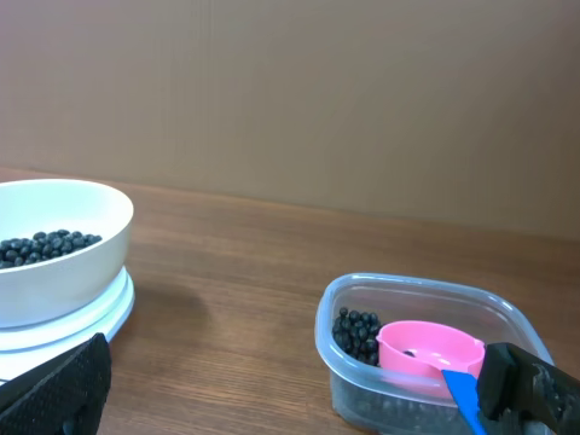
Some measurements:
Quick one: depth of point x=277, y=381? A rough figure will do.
32 cm.

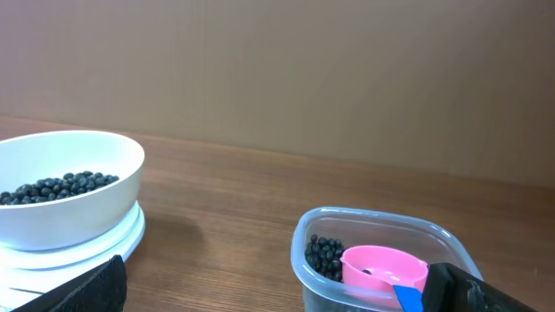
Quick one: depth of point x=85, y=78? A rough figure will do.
63 cm.

